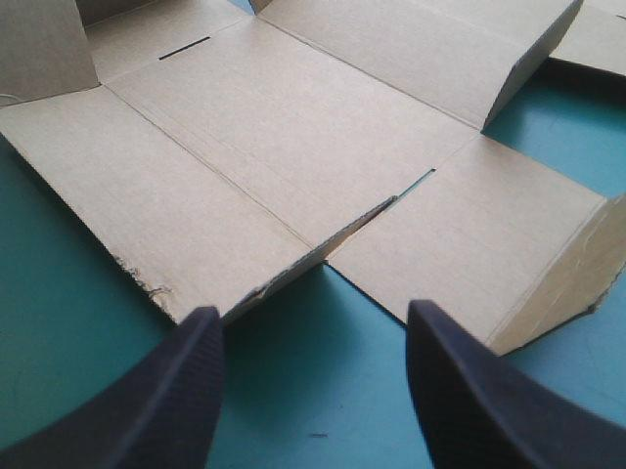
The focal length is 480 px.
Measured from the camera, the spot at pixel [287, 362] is 26.2 centimeters away.
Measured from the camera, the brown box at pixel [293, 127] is 39.0 centimeters away.
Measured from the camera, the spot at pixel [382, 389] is 25.2 centimeters away.
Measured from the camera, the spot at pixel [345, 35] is 47.8 centimeters away.
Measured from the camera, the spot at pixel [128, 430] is 6.9 centimeters away.
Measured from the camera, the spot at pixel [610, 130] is 39.1 centimeters away.
